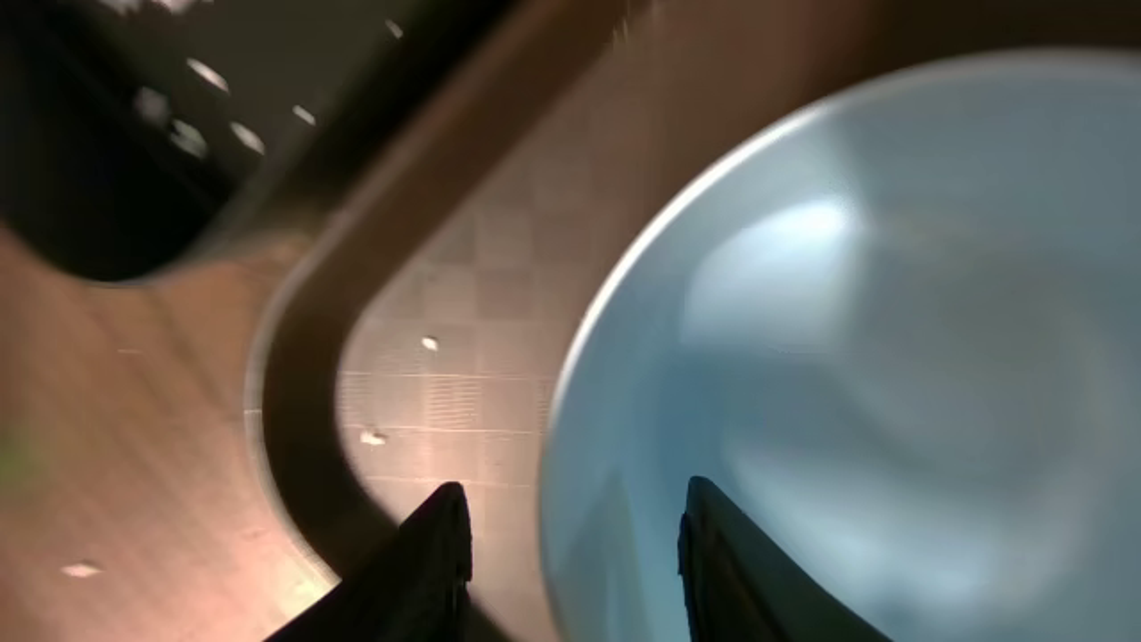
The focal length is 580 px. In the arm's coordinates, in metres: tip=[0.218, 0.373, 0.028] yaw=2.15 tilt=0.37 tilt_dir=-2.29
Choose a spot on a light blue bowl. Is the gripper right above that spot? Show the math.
Light blue bowl: pixel (858, 348)
Spot straight below the gripper: (581, 464)
Gap right in the picture: about 0.056 m
Gap up in the picture: about 0.028 m
Picture right, in the arm's axes = (cos(yaw), sin(yaw)) = (cos(2.15), sin(2.15)) = (-0.547, 0.837)
Picture up, in the arm's axes = (-sin(yaw), cos(yaw)) = (-0.837, -0.547)
Move = gap right * picture right + gap up * picture up = 0.056 * (-0.547, 0.837) + 0.028 * (-0.837, -0.547) = (-0.054, 0.032) m
Target = tip + move = (0.218, 0.373) + (-0.054, 0.032) = (0.164, 0.405) m
Distance to move = sqrt((-0.054)^2 + 0.032^2) = 0.063 m
Lined up (within 0.02 m)? 0.063 >= 0.02, so no
